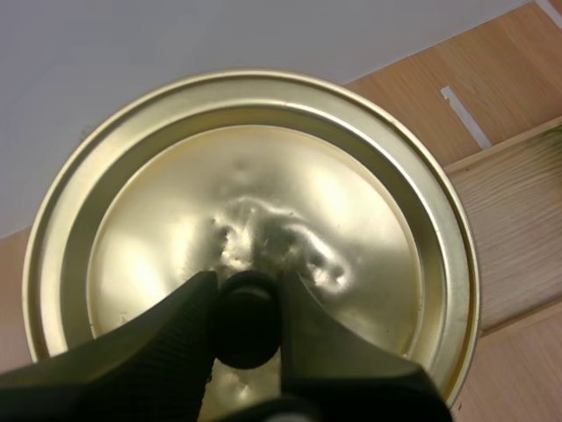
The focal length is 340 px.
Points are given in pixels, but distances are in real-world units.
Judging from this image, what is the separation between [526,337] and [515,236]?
9.4cm

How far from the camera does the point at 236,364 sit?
0.111 metres

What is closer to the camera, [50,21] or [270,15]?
[270,15]

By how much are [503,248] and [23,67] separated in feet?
2.073

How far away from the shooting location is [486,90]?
39.1cm

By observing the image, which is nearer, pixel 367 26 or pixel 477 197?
pixel 477 197

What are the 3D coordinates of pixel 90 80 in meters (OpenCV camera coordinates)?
(-0.256, -0.169, 0.441)

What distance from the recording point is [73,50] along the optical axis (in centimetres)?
46.4

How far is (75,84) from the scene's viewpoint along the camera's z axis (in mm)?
441

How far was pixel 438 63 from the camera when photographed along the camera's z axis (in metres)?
0.408

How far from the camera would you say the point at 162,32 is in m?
0.452

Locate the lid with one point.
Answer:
[255, 221]

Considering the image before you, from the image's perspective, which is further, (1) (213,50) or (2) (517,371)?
(1) (213,50)

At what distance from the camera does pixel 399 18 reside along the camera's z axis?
0.407 m

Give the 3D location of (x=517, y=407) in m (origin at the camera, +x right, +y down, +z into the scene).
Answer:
(0.203, 0.174, 0.299)

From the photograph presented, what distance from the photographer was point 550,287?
316 mm

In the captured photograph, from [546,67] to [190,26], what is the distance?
439 mm

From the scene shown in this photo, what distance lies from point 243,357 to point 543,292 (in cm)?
32.7
